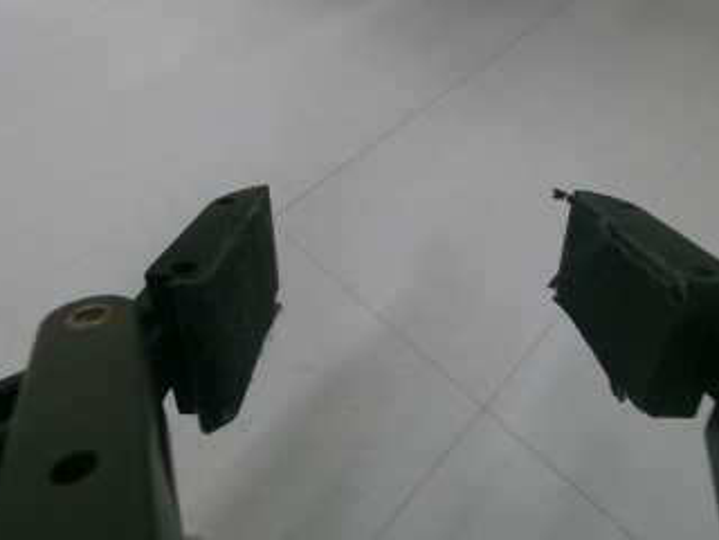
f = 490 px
Q: is the spot at pixel (97, 372) closer than 3 cm to the camera
A: no
Q: Do you think the spot at pixel (697, 48) or the spot at pixel (88, 282) is closer to the camera?
A: the spot at pixel (88, 282)
Q: How far back from the lens is the spot at pixel (124, 352)?
A: 7 cm
Q: Going by depth from the camera, is the spot at pixel (99, 354) the nearer one relative to the spot at pixel (675, 183)?
A: yes
Q: Camera distance of the spot at pixel (257, 309)?
A: 10 cm
